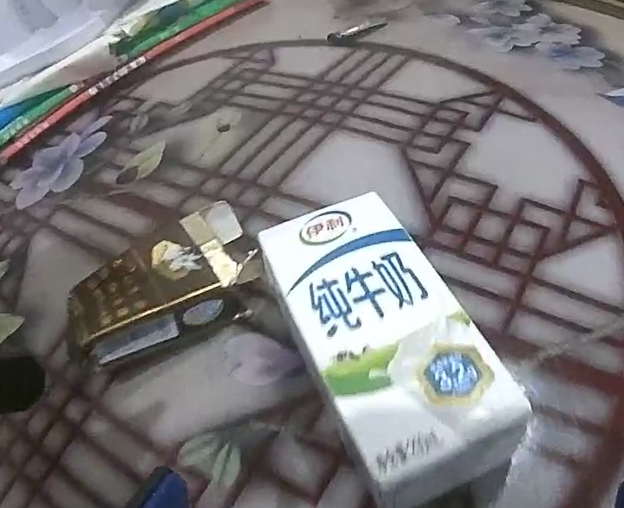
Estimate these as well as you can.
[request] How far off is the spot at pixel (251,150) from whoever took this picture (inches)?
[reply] Depth: 12.3in.
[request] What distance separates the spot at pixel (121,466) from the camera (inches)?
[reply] About 7.4in from the camera.
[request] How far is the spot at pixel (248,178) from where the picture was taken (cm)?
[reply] 29.4cm.
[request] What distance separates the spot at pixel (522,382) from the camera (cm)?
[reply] 18.6cm or so.
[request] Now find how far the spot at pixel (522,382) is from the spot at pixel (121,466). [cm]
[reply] approx 16.1cm
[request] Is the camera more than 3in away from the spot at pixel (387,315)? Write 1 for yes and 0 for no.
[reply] 1
